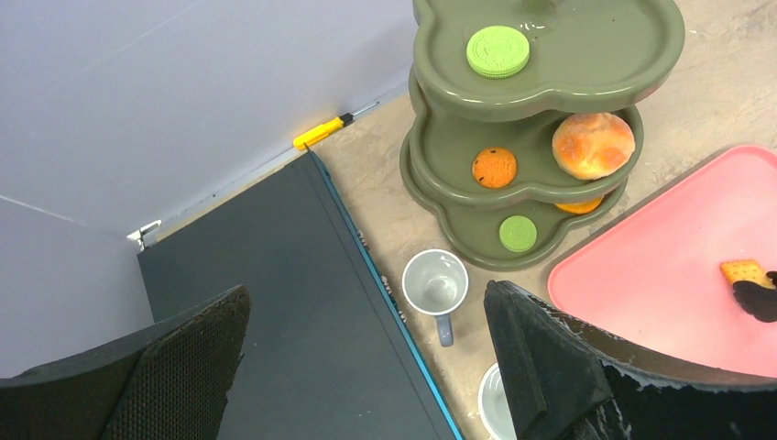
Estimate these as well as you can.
**Question:** Which is closer to the end-of-arm tool, the orange cookie @ (495, 165) or the green round @ (497, 46)? Use a full sentence.
**Answer:** Considering the orange cookie @ (495, 165) and the green round @ (497, 46), the one nearest the gripper tips turns out to be the green round.

**Question:** How far is it, along the gripper's heading, from the fingertips to the bun @ (595, 146), in cm? Use a full sentence.
**Answer:** The approach depth from the fingertips to the bun @ (595, 146) is about 19.3 cm.

**Question:** Is the gripper currently to the right of the bun @ (595, 146), so that it must move left? True or false?
**Answer:** False

